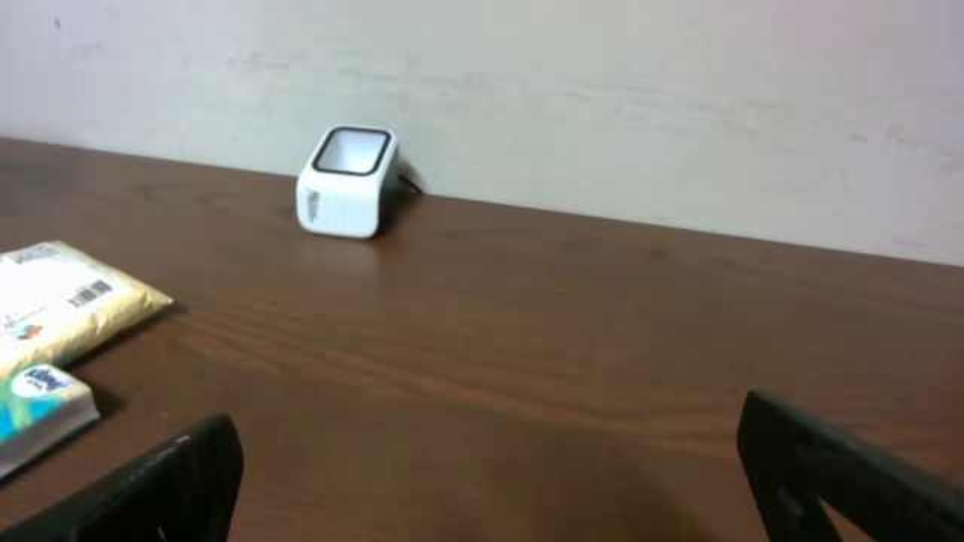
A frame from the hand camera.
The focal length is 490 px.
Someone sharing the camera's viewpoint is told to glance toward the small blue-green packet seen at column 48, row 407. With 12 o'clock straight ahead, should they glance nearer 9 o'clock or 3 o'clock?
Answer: 9 o'clock
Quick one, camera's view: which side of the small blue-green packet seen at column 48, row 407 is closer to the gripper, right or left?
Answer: right
